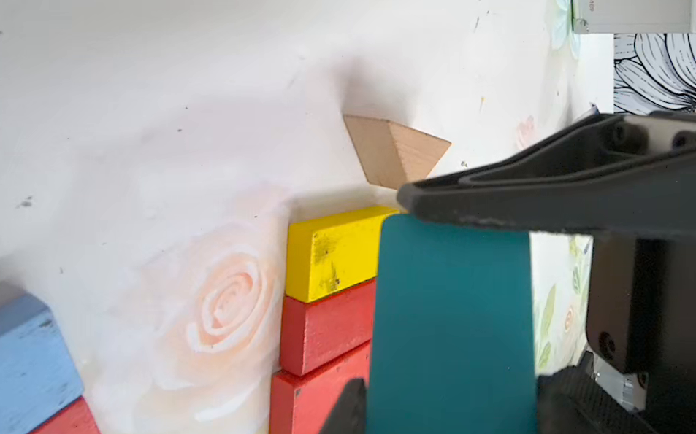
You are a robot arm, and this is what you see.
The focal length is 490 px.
**Depth estimate for the teal triangle located at <452, 343>, please. (Unit: centimetres)**
9.9

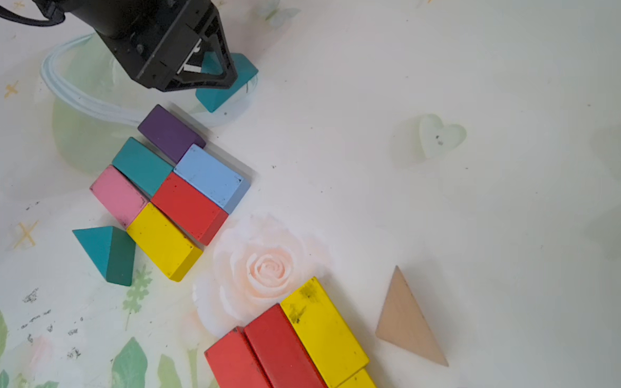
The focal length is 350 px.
**Depth estimate for pixel <146, 149>, please. (Unit: centimetres)**
29.7

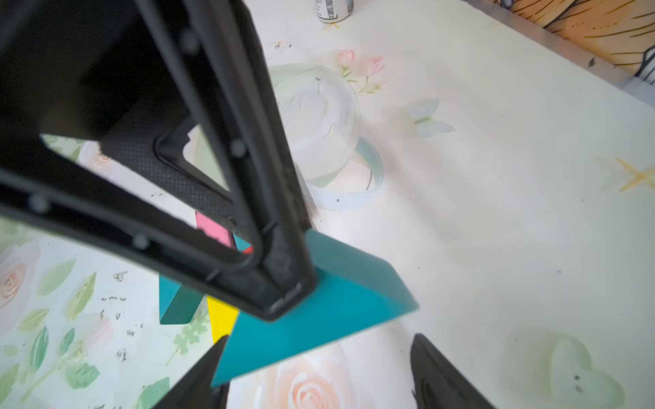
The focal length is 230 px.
**Depth estimate for pixel <458, 263>, please. (Unit: centimetres)**
16.5

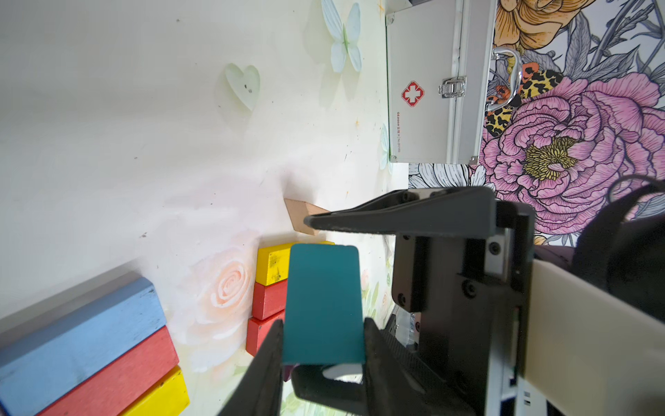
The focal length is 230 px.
**Depth estimate for pixel <282, 270>, please. (Unit: centimetres)**
23.3

